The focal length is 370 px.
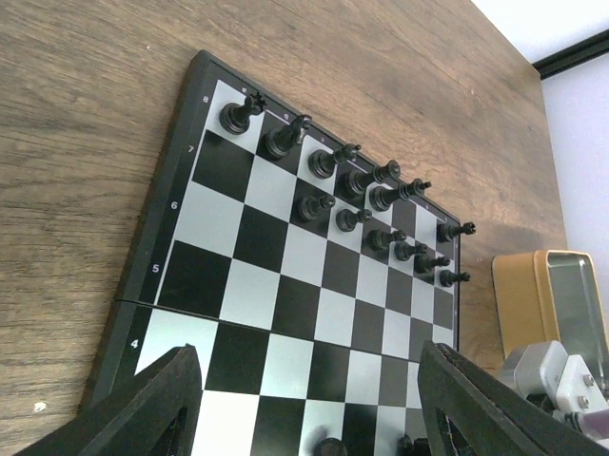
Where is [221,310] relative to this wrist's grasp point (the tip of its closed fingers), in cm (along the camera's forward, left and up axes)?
(9.1, 4.4, -0.5)

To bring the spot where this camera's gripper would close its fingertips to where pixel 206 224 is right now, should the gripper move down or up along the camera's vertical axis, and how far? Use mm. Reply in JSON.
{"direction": "up", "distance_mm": 38}

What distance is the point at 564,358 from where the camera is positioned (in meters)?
0.191

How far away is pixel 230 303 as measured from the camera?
0.625ft

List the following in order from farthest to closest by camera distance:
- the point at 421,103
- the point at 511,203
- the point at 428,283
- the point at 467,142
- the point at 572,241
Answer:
1. the point at 572,241
2. the point at 511,203
3. the point at 467,142
4. the point at 421,103
5. the point at 428,283

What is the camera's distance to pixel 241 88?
8.61 inches

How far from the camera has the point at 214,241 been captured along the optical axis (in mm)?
191

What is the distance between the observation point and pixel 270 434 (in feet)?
0.628

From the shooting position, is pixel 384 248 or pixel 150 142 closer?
pixel 150 142

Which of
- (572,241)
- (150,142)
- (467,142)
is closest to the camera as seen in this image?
(150,142)

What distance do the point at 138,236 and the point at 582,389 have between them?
0.735ft

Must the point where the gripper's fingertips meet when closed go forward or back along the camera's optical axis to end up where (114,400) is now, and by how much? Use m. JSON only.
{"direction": "back", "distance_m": 0.031}

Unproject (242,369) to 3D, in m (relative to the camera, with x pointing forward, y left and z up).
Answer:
(0.188, 0.033, -0.070)

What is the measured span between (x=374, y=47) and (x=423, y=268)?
212 millimetres

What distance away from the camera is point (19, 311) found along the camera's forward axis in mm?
148

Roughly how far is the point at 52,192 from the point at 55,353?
6.9cm

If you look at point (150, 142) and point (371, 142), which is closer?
point (150, 142)

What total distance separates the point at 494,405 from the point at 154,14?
0.796ft

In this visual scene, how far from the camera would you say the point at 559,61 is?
719 mm

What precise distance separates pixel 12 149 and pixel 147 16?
0.105 metres

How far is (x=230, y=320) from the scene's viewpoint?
0.189 meters

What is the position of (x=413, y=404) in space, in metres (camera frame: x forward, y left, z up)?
(0.271, -0.077, -0.127)

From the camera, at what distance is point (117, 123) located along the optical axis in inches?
7.30

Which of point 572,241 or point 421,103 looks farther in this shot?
point 572,241

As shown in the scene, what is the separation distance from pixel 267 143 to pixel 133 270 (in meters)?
0.104

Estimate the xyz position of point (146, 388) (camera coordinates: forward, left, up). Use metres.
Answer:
(0.069, 0.030, -0.029)

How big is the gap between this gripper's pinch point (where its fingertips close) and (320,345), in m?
0.133
